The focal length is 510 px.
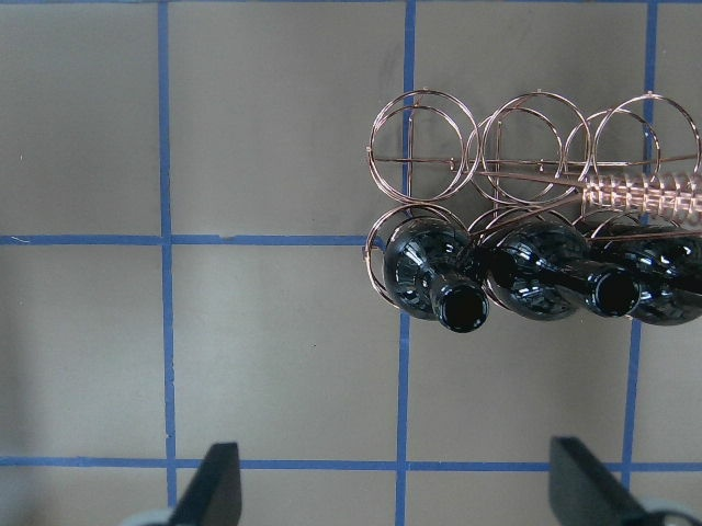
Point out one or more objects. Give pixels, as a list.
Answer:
- copper wire basket (641, 197)

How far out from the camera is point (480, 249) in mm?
381

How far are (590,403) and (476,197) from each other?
9.72 inches

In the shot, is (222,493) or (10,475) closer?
(222,493)

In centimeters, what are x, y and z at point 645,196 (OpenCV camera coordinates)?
(11.4, -2.6, 19.8)

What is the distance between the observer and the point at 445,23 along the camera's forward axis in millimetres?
494

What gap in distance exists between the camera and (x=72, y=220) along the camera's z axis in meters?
0.519

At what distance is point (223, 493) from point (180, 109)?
1.490 ft

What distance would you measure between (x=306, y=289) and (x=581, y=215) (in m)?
0.285

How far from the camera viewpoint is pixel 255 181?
0.511m

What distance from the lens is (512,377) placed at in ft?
1.735

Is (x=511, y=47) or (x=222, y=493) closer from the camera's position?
(x=222, y=493)

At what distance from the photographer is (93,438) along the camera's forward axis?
541 millimetres

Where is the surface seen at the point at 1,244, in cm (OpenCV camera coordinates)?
(-36.2, -1.9, 52.2)

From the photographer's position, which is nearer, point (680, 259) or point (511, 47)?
point (680, 259)

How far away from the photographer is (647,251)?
1.207ft

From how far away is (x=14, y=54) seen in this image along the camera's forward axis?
503 millimetres

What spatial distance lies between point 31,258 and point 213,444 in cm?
27.0
